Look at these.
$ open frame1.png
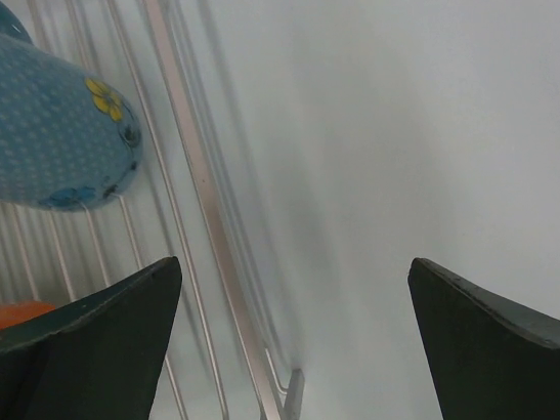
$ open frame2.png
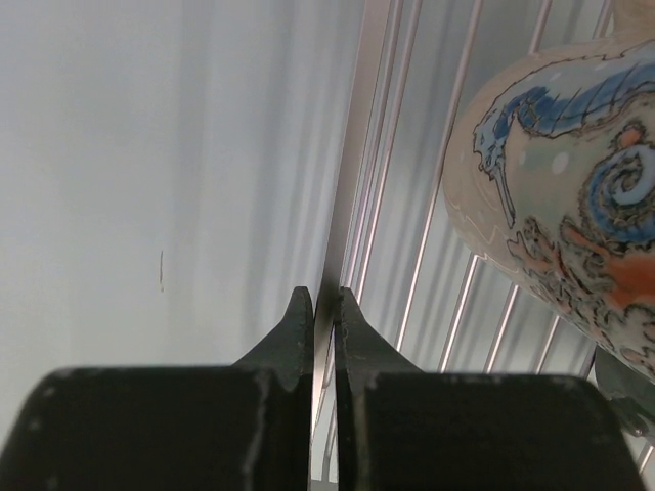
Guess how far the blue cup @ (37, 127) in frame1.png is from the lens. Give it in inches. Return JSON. {"value_in": 6.9}
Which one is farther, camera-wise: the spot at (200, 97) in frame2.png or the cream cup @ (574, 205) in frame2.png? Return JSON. {"value": "spot at (200, 97) in frame2.png"}
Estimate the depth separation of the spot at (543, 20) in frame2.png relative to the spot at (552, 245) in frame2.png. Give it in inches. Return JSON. {"value_in": 3.0}
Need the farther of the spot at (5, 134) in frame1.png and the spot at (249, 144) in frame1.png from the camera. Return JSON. {"value": "spot at (249, 144) in frame1.png"}
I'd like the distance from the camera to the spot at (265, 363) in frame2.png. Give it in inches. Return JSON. {"value_in": 3.1}
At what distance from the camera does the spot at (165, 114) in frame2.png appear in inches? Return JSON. {"value_in": 7.8}
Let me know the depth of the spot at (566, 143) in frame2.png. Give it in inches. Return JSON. {"value_in": 3.8}
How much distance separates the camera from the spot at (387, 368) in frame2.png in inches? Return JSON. {"value_in": 1.4}
